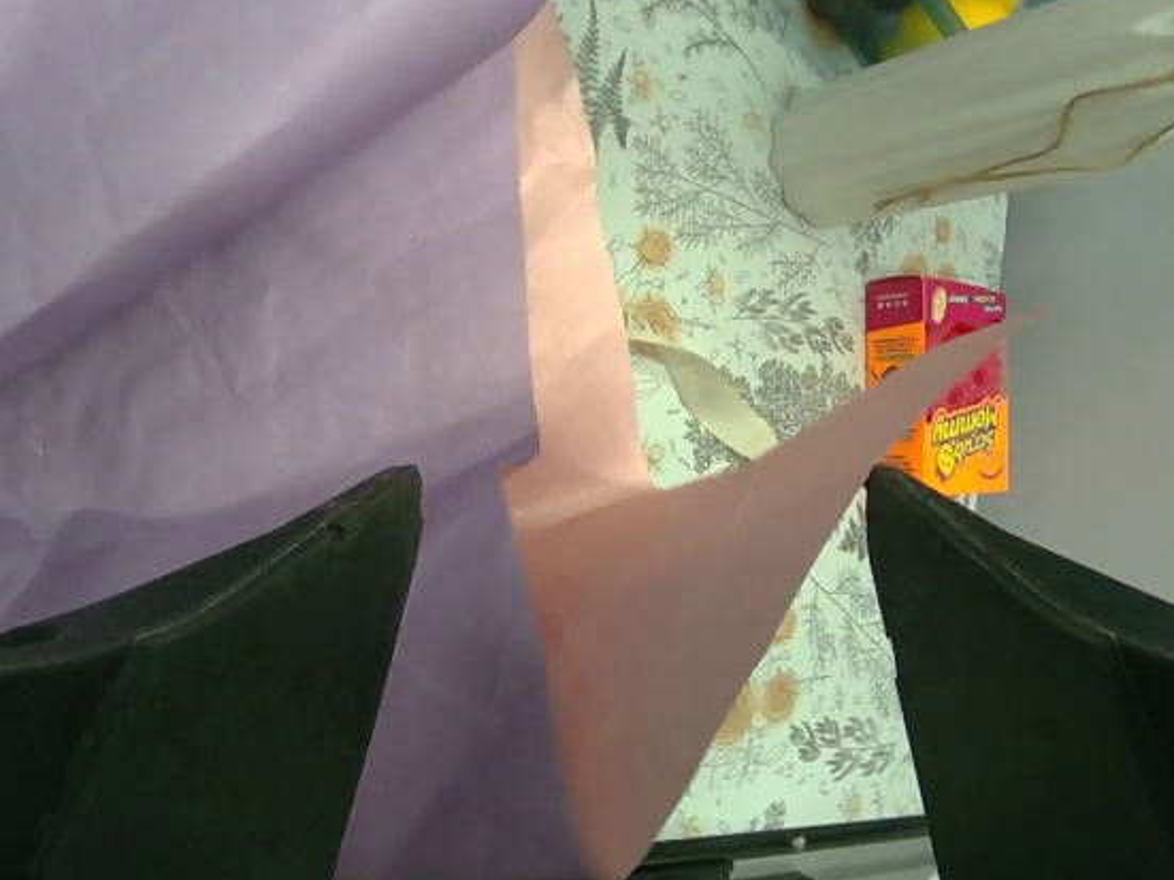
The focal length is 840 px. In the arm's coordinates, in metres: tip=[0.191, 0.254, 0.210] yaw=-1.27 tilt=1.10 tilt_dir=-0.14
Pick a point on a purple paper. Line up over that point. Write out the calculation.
Purple paper: at (248, 243)
Where the gripper would land: (302, 461)
Gap right in the picture ≈ -0.026 m
Gap up in the picture ≈ 0.072 m
Picture right, in the arm's axes = (cos(yaw), sin(yaw)) = (cos(-1.27), sin(-1.27)) = (0.296, -0.955)
Picture up, in the arm's axes = (-sin(yaw), cos(yaw)) = (0.955, 0.296)
Move = gap right * picture right + gap up * picture up = -0.026 * (0.296, -0.955) + 0.072 * (0.955, 0.296) = (0.061, 0.046) m
Goal = tip + move = (0.191, 0.254) + (0.061, 0.046) = (0.252, 0.300) m
Length of the move = sqrt(0.061^2 + 0.046^2) = 0.076 m
Lined up before moving (within 0.02 m)? 0.076 >= 0.02, so no
